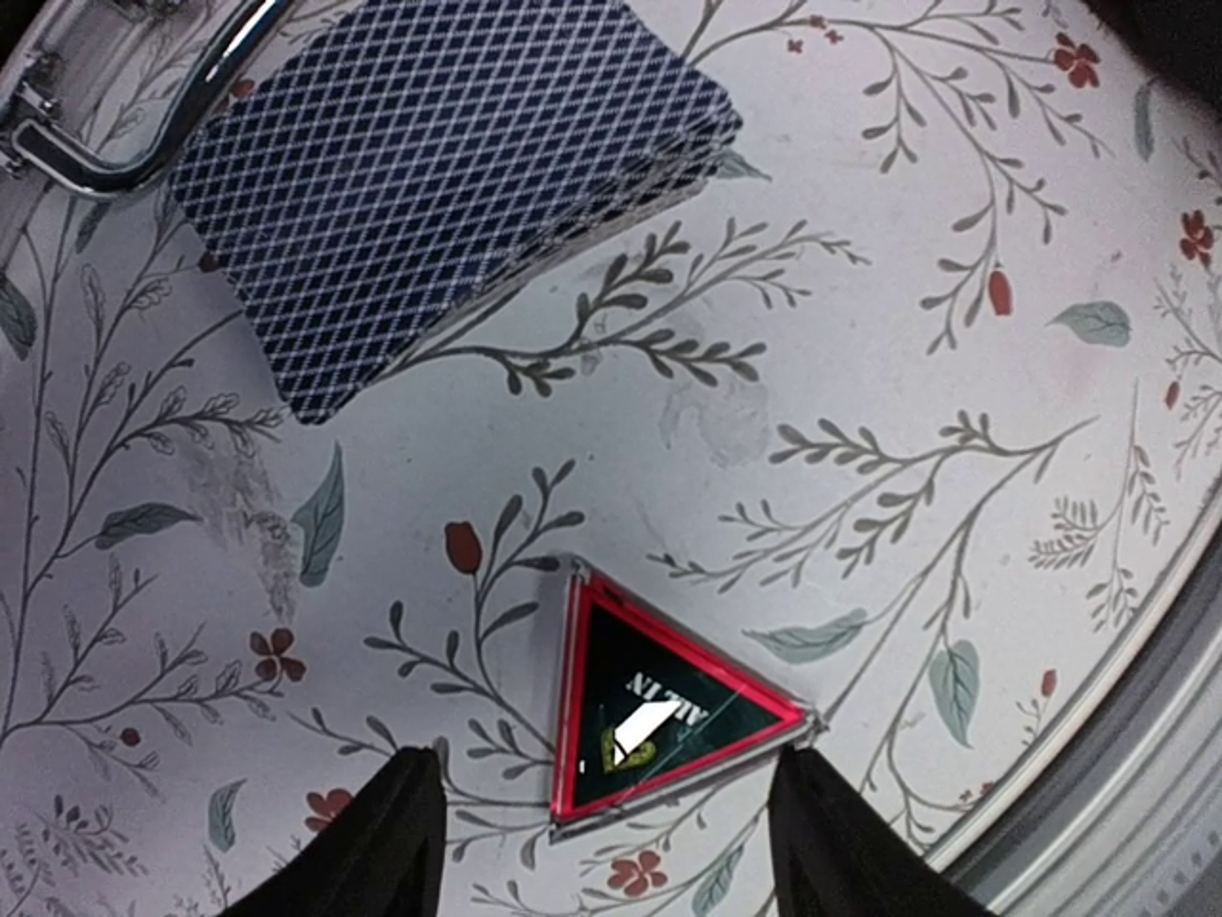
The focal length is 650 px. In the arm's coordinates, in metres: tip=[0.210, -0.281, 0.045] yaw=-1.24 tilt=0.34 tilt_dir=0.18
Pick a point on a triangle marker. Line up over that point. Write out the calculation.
Triangle marker: at (663, 715)
Where the gripper would land: (598, 679)
Offset right in the image: about 0.014 m
Offset up in the image: about -0.009 m
Image right, in the arm's axes = (cos(yaw), sin(yaw)) = (cos(-1.24), sin(-1.24)) = (0.325, -0.946)
Image up, in the arm's axes = (-sin(yaw), cos(yaw)) = (0.946, 0.325)
Move = offset right * image right + offset up * image up = 0.014 * (0.325, -0.946) + (-0.009) * (0.946, 0.325) = (-0.004, -0.016) m
New position = tip + move = (0.210, -0.281) + (-0.004, -0.016) = (0.206, -0.297) m
Length of the move = sqrt((-0.004)^2 + (-0.016)^2) = 0.016 m
Lined up before the move (within 0.02 m)? 0.016 < 0.02, so yes
